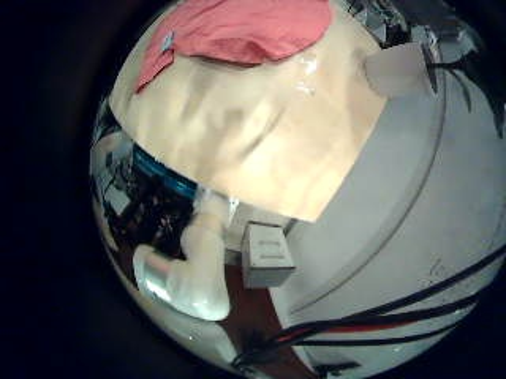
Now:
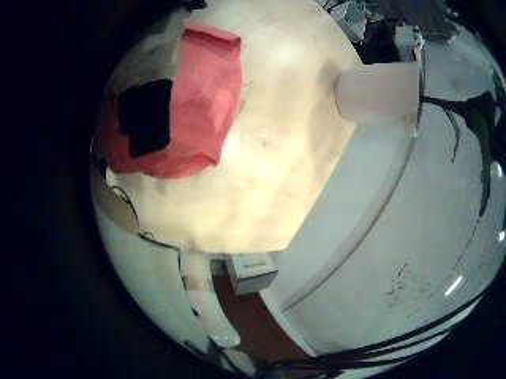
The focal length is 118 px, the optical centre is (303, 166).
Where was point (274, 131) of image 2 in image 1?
[320, 86]
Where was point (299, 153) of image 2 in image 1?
[339, 110]
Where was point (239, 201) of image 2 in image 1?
[284, 140]
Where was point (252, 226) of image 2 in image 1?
[288, 175]
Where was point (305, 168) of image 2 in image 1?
[344, 126]
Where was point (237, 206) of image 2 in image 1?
[281, 145]
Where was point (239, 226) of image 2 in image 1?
[276, 171]
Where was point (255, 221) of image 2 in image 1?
[292, 170]
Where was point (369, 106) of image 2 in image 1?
[392, 74]
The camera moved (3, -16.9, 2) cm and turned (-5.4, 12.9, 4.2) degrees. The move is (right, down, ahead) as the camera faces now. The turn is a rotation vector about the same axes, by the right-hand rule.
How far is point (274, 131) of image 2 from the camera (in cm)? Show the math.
Match in image 1: (320, 86)
Lens distortion: too large to triangulate
Estimated depth ≈ 24.1 cm
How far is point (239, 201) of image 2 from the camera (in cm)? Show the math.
Match in image 1: (284, 140)
Lens distortion: too large to triangulate
Estimated depth ≈ 25.0 cm
